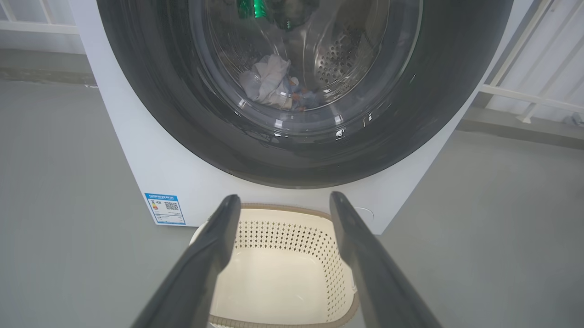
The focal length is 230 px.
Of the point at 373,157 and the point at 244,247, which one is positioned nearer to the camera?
the point at 373,157

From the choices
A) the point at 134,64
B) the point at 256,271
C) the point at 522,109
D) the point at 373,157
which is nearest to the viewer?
the point at 134,64

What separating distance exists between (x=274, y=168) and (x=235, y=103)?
0.12 meters

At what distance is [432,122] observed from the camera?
0.33 metres

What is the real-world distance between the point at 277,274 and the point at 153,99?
0.42 metres

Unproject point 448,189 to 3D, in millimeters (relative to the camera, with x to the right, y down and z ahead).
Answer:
(559, 91, 795)

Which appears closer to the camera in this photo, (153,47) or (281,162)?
(153,47)

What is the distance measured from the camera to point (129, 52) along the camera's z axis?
0.26m

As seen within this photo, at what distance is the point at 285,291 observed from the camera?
1.565 feet

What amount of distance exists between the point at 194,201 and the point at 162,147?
5.56 inches

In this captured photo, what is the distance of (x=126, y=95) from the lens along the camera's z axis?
12.76 inches

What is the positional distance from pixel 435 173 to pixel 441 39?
2.367 feet

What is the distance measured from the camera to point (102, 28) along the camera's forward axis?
268mm

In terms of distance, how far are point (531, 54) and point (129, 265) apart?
1.81 metres

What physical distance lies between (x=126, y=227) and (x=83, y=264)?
0.10 meters

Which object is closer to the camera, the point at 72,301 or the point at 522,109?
the point at 72,301

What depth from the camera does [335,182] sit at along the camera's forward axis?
1.293ft

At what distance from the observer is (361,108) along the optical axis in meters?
0.36

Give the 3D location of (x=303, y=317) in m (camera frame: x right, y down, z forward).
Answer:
(0.023, 0.300, 0.441)

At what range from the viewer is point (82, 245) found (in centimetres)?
47.6

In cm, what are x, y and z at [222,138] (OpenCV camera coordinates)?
(-10.6, -3.9, 34.5)

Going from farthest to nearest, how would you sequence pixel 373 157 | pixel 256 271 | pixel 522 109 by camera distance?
pixel 522 109 → pixel 256 271 → pixel 373 157

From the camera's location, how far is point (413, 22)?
0.28 metres
